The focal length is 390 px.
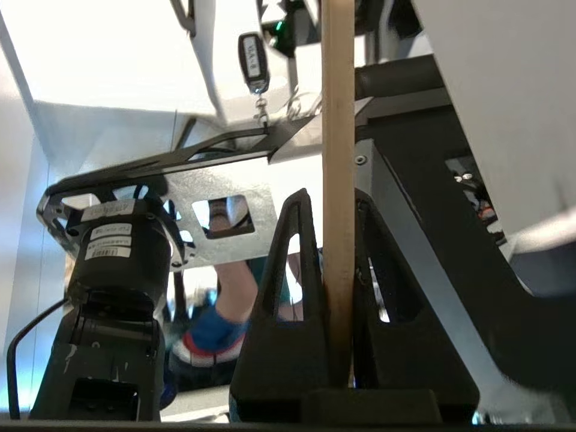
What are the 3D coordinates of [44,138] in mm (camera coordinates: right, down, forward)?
(-760, -240, 1207)

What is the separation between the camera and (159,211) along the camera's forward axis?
1.220 feet

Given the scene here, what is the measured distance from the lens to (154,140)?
1.294 metres

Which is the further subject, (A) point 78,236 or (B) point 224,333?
(B) point 224,333

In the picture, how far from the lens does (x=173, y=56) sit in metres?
0.997

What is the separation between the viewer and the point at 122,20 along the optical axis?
34.95 inches

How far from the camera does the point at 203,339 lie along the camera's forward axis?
54.92 inches

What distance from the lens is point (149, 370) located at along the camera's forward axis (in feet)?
1.055

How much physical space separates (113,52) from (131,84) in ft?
0.356

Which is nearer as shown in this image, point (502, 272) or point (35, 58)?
point (502, 272)

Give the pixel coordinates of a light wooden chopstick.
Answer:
(337,120)

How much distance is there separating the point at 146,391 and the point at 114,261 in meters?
0.111

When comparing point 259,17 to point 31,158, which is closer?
point 259,17

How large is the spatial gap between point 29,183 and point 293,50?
77.5cm

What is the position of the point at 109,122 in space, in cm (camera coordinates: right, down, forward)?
(-54.4, -28.3, 118.2)

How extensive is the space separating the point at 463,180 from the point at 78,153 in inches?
51.81

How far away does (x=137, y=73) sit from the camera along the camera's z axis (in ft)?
3.371

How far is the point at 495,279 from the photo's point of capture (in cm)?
25.6
